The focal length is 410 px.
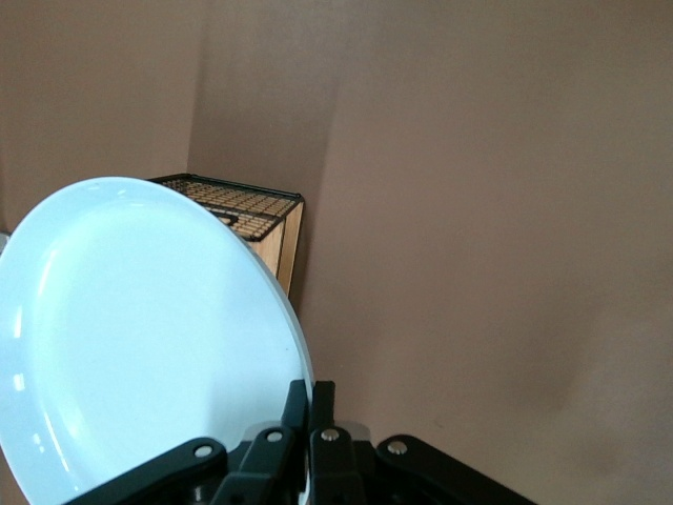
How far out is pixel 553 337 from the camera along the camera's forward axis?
0.57m

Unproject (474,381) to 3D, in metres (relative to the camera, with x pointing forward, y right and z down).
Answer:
(0.592, 0.198, 0.186)

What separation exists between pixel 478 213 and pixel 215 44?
15.22 inches

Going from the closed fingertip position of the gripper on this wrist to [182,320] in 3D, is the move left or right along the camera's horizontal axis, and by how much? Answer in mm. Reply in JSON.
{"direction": "left", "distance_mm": 57}

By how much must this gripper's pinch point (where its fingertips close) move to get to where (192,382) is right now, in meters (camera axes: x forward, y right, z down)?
(0.014, -0.053, -0.003)

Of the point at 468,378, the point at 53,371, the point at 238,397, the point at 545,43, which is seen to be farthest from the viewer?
the point at 468,378

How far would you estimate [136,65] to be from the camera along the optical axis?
19.35 inches

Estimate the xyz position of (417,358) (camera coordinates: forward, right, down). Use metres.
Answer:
(0.587, 0.114, 0.150)

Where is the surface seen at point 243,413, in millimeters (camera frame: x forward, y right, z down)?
(171, -40, 67)

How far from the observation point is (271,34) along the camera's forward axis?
18.79 inches

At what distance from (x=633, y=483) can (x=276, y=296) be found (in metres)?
0.77

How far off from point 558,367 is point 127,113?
26.74 inches

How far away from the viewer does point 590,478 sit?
0.64m

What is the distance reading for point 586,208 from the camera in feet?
1.70

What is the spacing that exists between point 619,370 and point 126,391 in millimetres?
644

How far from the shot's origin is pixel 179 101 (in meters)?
0.50

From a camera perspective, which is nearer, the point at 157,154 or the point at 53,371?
the point at 53,371

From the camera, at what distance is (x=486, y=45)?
472mm

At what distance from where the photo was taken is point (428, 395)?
0.60 meters

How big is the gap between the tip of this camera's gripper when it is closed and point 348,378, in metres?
0.46

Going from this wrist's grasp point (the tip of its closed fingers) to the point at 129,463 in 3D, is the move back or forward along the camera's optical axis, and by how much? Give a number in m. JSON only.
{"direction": "forward", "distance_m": 0.030}

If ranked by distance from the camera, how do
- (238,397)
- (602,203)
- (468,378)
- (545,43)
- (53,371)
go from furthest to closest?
(468,378), (602,203), (545,43), (53,371), (238,397)

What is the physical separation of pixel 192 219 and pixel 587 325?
0.58 metres

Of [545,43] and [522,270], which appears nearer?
[545,43]

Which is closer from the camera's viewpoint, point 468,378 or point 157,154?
point 157,154

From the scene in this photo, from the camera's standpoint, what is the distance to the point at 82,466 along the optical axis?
0.19 metres

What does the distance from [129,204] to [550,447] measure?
2.264 feet
